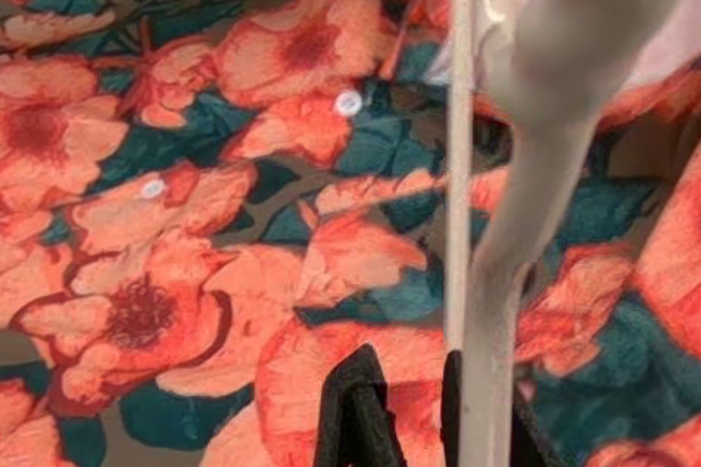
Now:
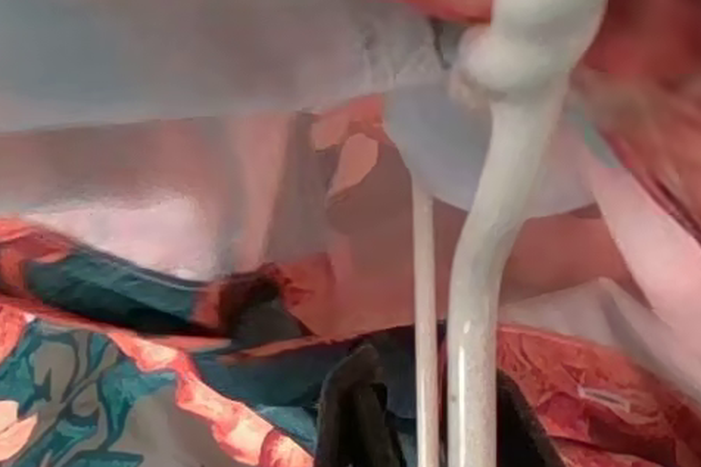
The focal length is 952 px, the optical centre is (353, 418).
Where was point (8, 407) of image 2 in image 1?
out of view
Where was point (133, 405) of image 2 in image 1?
out of view
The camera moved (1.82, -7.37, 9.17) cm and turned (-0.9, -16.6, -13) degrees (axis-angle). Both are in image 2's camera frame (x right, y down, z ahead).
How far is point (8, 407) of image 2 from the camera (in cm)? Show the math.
In image 1: out of view, so can't triangulate
Depth by eye ≈ 40.7 cm
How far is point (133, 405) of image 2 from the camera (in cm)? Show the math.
In image 1: out of view, so can't triangulate
Depth by eye ≈ 37.2 cm
